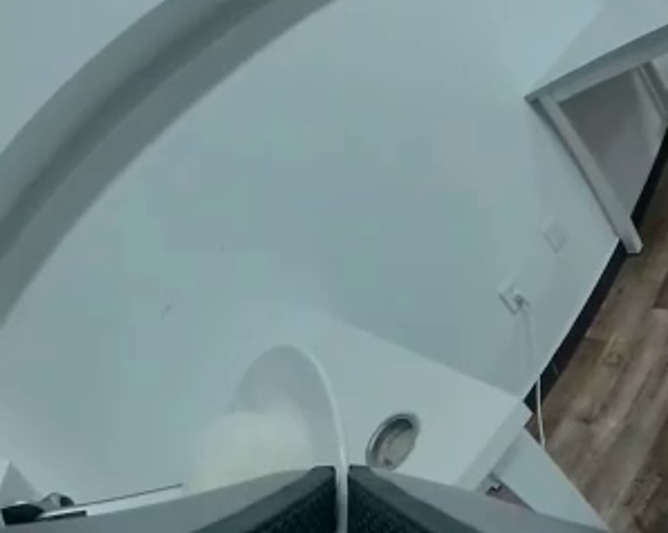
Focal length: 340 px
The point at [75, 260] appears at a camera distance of 0.65 m.
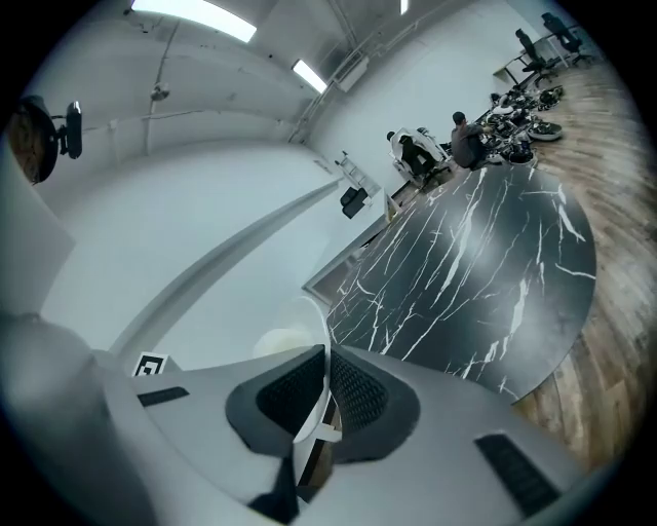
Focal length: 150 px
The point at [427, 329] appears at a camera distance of 0.24 m.
